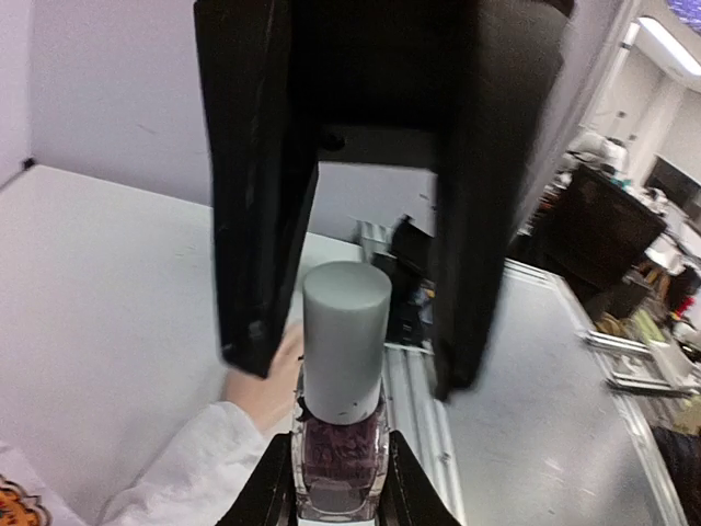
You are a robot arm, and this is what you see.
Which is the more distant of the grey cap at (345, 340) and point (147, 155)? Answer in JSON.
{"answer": "point (147, 155)"}
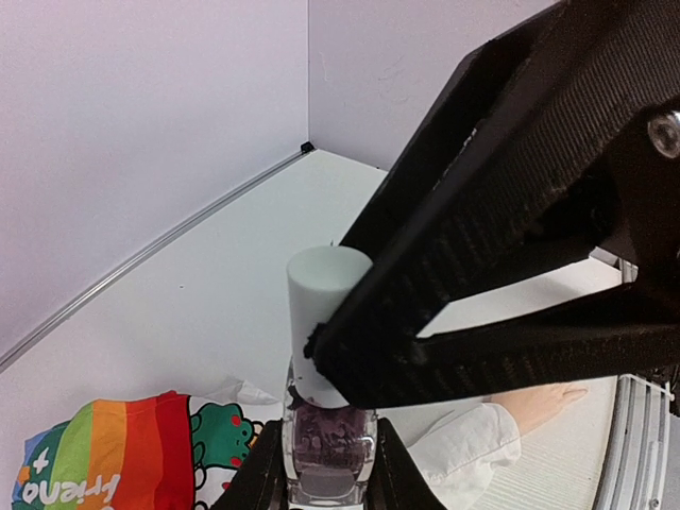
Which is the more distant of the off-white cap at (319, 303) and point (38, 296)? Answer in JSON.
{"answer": "point (38, 296)"}
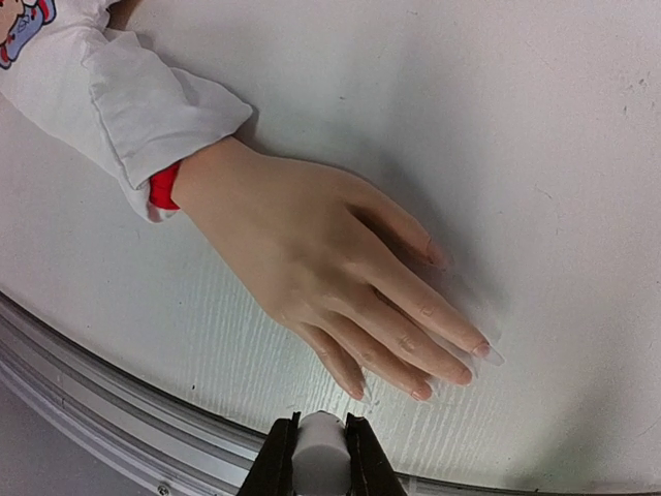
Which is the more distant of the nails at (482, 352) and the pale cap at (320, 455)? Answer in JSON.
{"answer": "nails"}
